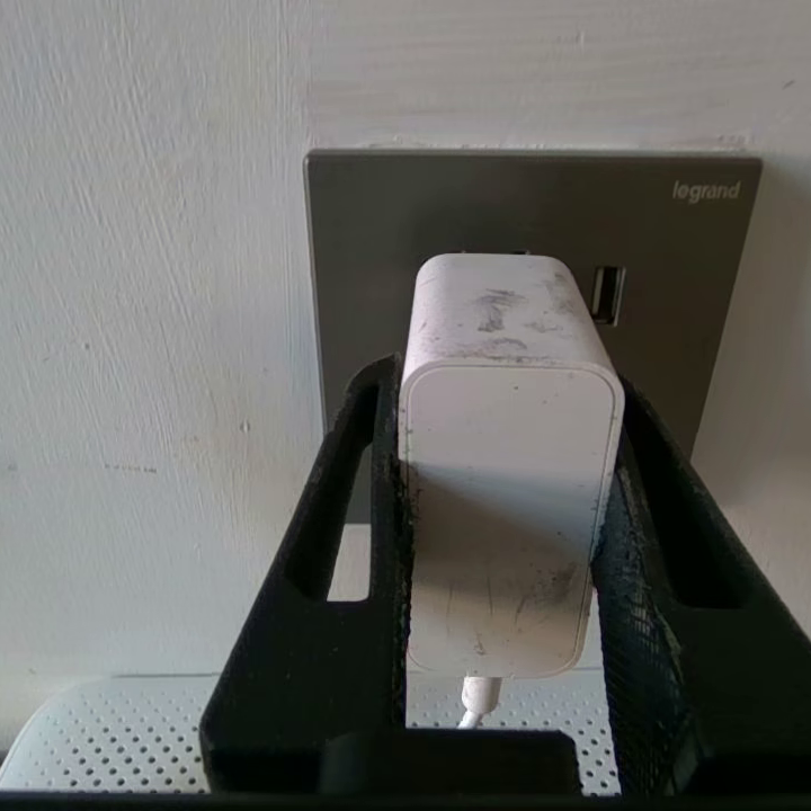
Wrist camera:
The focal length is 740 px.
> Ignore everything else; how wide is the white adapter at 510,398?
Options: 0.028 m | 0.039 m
0.028 m
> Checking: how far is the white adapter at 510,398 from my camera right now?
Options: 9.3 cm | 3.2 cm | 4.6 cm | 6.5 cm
9.3 cm
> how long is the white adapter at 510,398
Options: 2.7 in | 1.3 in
2.7 in
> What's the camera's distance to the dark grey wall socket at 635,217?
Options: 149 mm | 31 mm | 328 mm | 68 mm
149 mm
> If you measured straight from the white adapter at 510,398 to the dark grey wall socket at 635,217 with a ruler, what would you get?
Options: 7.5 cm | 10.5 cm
7.5 cm
